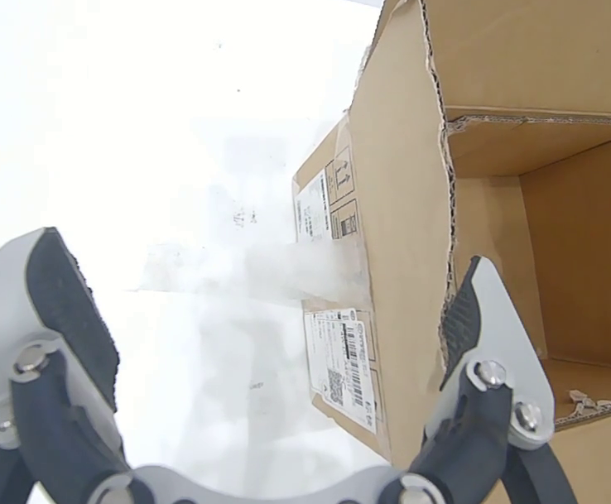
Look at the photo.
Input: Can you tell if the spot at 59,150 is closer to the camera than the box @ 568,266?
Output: Yes
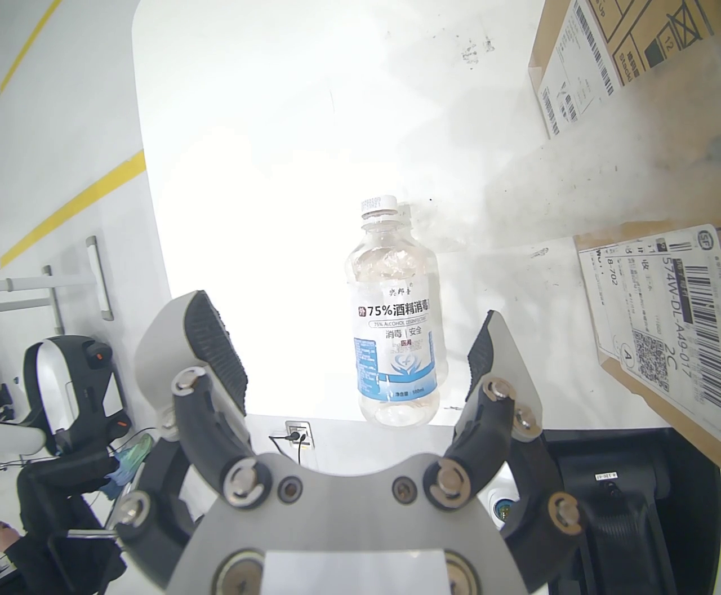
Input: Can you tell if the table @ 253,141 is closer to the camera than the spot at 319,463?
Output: Yes
